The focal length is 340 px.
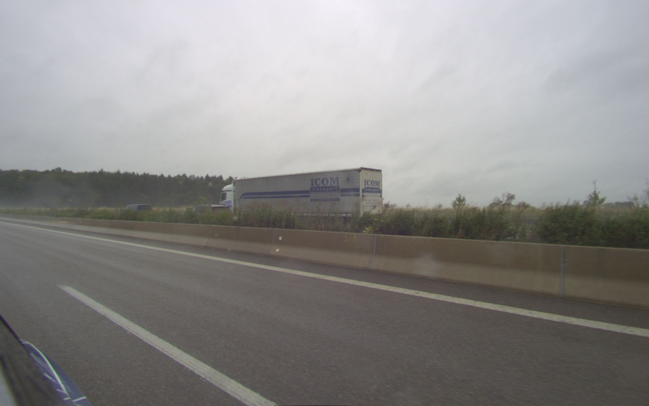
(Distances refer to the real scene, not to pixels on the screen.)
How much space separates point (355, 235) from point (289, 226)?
322 centimetres

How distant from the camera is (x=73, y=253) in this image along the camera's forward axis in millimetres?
10861

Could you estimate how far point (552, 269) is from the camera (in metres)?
5.45

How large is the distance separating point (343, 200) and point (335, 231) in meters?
13.6

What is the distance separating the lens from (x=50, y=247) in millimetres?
13419

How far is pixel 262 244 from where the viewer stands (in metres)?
10.2

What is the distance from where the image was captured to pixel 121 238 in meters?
16.8

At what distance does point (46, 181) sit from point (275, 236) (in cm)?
668

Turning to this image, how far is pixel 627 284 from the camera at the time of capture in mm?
4816

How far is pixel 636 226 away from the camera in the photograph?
5.34 metres

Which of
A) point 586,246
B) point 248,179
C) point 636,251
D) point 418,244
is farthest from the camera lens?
point 248,179

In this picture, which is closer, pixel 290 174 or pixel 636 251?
pixel 636 251

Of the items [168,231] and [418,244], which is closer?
[418,244]

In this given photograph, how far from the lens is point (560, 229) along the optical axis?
5887 mm

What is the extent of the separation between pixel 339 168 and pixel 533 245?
17.1m

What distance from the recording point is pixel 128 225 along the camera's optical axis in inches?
683

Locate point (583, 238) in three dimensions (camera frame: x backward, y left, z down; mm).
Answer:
(-5565, -4362, 584)

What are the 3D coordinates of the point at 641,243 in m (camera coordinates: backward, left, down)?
(-5.28, -5.04, 0.63)

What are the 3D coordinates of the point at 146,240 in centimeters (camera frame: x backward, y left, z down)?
(-1521, 778, 169)

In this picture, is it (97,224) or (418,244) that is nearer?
(418,244)

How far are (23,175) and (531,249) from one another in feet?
23.4

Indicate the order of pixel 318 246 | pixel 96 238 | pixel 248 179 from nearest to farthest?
pixel 318 246 < pixel 96 238 < pixel 248 179

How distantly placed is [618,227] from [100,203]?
2971cm
